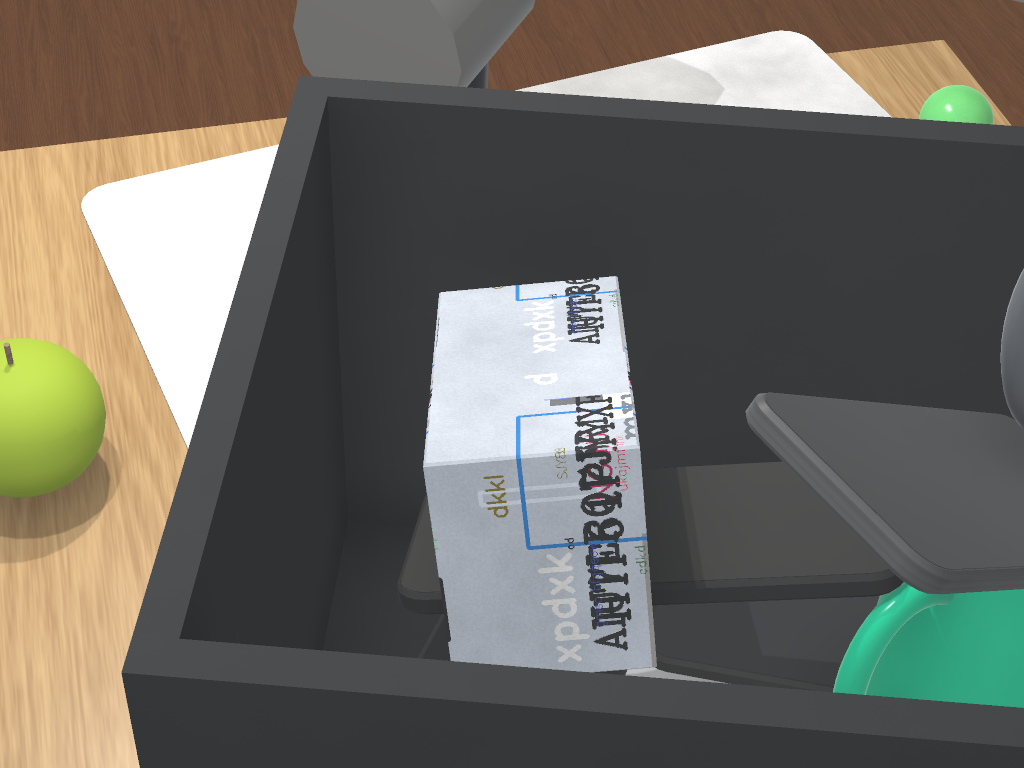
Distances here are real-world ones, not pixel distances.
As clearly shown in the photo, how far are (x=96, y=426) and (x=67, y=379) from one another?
0.024 m

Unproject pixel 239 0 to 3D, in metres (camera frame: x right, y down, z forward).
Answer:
(-0.412, -0.580, 2.659)

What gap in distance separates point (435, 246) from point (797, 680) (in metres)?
0.207

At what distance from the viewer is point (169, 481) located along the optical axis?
2.535ft

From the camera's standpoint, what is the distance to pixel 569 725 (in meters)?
0.424

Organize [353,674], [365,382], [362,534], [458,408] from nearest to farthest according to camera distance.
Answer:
[353,674] < [458,408] < [365,382] < [362,534]

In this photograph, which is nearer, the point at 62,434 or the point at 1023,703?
the point at 1023,703

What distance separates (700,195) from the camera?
2.034 ft

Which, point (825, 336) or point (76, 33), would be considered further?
point (76, 33)

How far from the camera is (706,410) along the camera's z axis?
691mm

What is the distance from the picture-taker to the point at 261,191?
925 millimetres

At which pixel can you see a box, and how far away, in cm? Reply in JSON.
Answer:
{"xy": [538, 479], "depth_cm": 50.6}

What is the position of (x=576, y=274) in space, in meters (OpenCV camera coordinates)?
(0.024, -0.040, 0.649)

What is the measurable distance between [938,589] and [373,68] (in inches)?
17.07

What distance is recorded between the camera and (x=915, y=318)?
0.651m

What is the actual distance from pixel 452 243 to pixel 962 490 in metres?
0.225

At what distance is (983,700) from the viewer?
1.834ft

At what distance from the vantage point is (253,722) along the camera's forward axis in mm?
433
